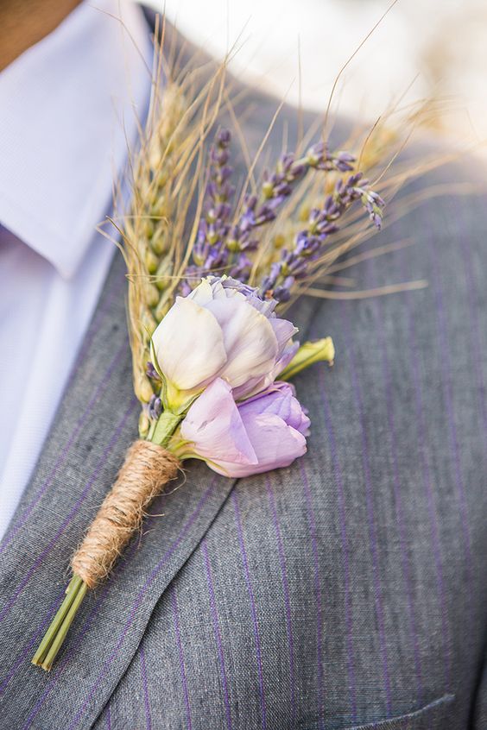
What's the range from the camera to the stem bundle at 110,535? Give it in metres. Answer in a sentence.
The z-distance from the camera to the stem bundle at 110,535 is 0.229 m.
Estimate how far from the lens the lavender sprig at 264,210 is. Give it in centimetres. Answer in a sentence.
The distance from the camera to the lavender sprig at 264,210 is 24.5 cm.
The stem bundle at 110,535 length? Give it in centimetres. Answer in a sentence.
At its longest, the stem bundle at 110,535 measures roughly 5.8 cm.
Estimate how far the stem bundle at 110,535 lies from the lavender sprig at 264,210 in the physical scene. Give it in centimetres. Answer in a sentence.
From the lavender sprig at 264,210 to the stem bundle at 110,535 it is 8.8 cm.
